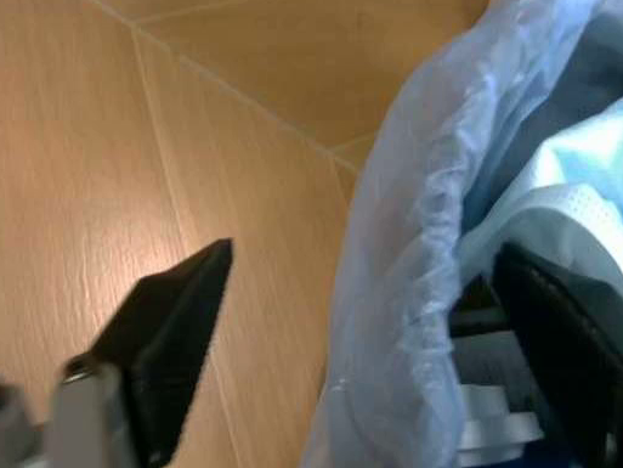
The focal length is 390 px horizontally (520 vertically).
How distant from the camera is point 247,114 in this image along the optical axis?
0.380m

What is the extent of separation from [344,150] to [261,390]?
0.186 meters

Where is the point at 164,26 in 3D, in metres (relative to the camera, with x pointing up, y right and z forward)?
(0.144, -0.136, 0.385)

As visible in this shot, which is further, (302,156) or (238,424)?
(302,156)

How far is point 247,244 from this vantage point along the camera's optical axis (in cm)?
35.1

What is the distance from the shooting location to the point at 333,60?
1.354 ft

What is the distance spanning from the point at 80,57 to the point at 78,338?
0.184 m

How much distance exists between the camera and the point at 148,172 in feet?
1.147

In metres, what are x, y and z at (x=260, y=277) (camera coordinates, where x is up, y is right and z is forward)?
(-0.029, -0.043, 0.347)

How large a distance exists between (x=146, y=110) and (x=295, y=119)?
133 mm

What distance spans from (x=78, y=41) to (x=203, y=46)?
10.5cm

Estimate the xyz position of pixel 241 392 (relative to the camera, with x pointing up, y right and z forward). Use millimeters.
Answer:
(-97, -56, 321)

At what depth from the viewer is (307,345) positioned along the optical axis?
1.122ft

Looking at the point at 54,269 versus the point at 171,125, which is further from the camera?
the point at 171,125

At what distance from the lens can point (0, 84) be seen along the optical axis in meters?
0.344

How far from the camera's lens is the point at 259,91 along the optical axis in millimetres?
388

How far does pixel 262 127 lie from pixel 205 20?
0.321 feet

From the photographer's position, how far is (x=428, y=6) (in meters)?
0.454

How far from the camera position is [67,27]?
36.6cm

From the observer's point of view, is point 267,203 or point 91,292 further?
point 267,203

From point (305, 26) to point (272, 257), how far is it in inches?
7.39
